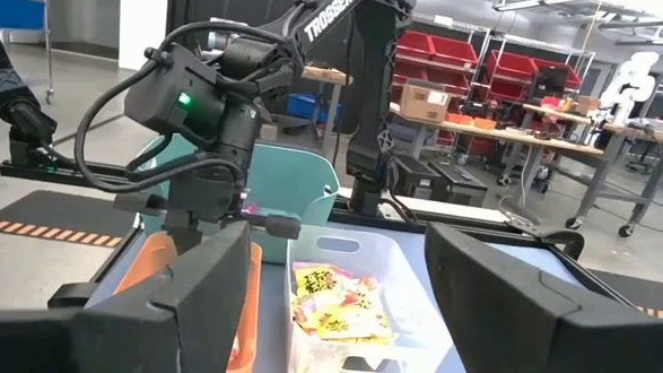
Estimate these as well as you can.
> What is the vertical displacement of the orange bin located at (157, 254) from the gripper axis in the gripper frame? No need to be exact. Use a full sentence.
Looking through the wrist camera, the vertical separation between the gripper's forward line and the orange bin located at (157, 254) is 18 cm down.
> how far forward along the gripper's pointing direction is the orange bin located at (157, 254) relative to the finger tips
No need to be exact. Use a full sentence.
Depth-wise, along the approach, the orange bin located at (157, 254) lies in front of the fingers by 25 cm.
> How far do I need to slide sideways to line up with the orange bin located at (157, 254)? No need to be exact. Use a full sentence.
Taken left-right from the claw, the orange bin located at (157, 254) is located 18 cm to the left.
